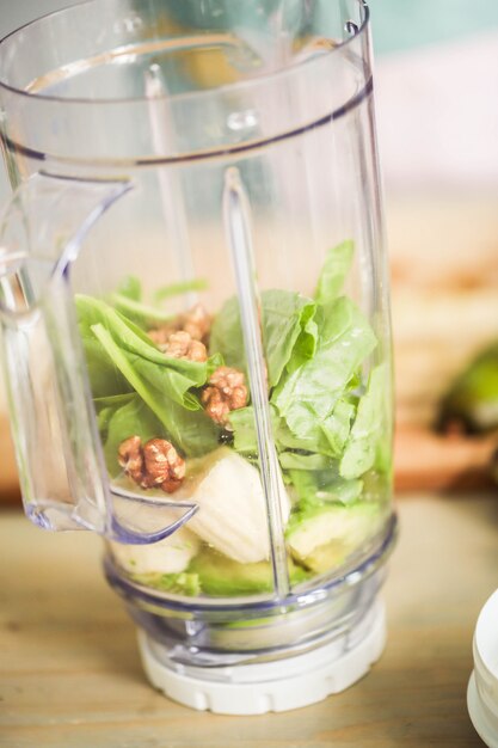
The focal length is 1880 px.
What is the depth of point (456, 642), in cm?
84.8
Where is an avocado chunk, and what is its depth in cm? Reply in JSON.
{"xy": [237, 575], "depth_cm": 78.3}
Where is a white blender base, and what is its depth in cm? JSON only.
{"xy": [272, 675], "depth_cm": 81.2}
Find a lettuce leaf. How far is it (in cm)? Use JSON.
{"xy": [146, 379], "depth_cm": 75.2}
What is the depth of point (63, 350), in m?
0.717
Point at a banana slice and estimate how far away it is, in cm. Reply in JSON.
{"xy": [232, 507], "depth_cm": 76.3}
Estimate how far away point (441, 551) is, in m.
0.919
